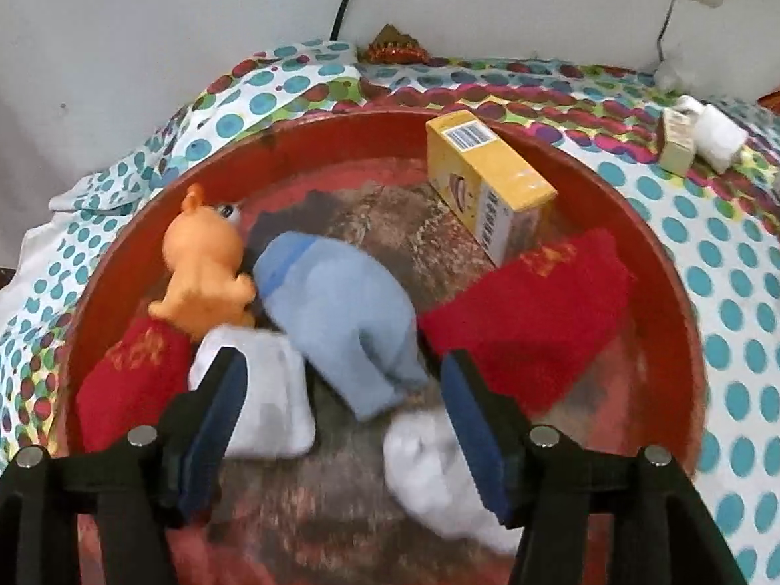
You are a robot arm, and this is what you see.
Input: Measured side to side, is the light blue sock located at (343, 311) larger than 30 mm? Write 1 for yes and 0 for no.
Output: 1
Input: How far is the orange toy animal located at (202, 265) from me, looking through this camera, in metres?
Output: It's roughly 0.192 m from the lens.
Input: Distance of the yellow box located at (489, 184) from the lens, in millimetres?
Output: Maybe 196 mm.
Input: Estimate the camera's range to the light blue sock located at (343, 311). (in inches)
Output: 6.4 in, roughly.
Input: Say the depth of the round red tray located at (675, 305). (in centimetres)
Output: It's roughly 15.1 cm from the lens.
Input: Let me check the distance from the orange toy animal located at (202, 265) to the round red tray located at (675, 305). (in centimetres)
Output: Somewhere around 23.7 cm.
